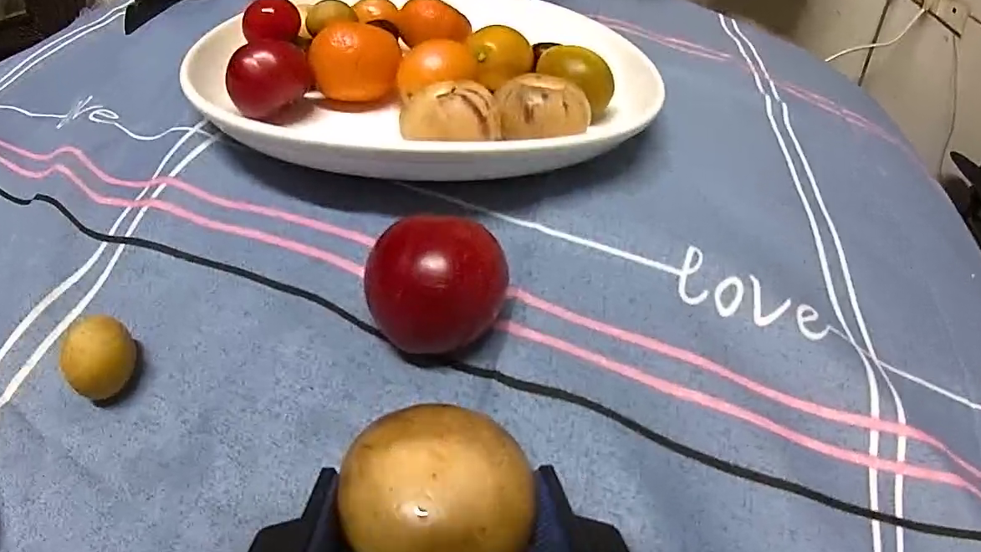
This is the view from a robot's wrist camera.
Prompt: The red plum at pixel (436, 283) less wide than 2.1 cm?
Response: no

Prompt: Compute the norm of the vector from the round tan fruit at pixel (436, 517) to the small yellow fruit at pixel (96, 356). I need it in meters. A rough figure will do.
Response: Straight line: 0.11 m.

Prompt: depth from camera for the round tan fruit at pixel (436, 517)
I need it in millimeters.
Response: Depth: 98 mm.

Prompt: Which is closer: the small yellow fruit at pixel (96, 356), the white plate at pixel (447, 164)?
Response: The small yellow fruit is closer.

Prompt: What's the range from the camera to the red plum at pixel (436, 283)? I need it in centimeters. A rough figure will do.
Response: Maybe 13 cm.

